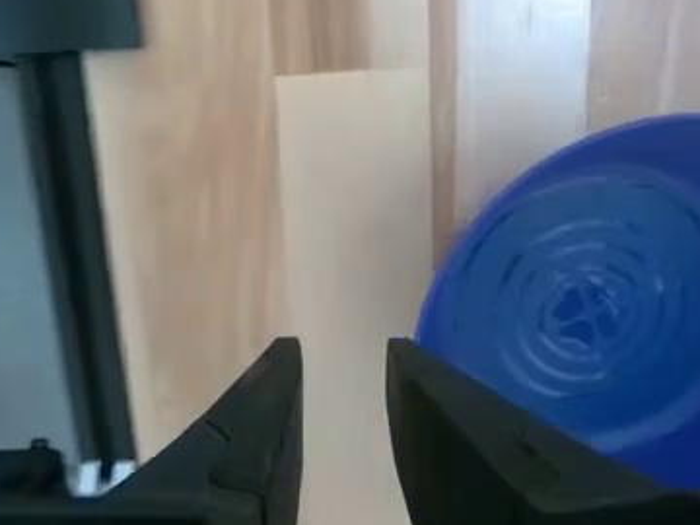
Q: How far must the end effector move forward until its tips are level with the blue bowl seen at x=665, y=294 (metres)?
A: 0.044 metres
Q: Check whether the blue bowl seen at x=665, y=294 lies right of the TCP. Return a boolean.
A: True
